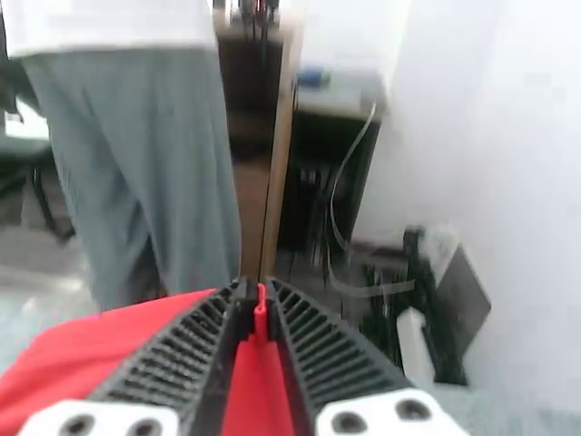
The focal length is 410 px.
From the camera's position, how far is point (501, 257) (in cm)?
114.2

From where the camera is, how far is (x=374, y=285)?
1.566 metres

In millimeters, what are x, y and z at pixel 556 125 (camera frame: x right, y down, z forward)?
(677, -218, 1030)

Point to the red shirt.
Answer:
[91, 352]

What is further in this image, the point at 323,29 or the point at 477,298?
the point at 323,29

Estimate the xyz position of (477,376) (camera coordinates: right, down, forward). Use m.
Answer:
(0.523, 0.446, 1.130)

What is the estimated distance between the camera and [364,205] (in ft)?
6.102

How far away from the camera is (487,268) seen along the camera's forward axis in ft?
3.951

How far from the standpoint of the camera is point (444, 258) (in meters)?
1.473

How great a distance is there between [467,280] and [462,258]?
0.287ft

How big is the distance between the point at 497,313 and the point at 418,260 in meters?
0.473

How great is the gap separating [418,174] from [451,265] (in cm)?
47.2

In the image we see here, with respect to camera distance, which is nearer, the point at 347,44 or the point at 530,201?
the point at 530,201

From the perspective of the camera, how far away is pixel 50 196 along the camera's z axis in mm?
1742

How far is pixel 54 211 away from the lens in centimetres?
166.8

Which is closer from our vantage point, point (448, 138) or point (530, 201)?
point (530, 201)

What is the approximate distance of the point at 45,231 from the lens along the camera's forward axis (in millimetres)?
1590

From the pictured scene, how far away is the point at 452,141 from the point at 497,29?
0.417 m
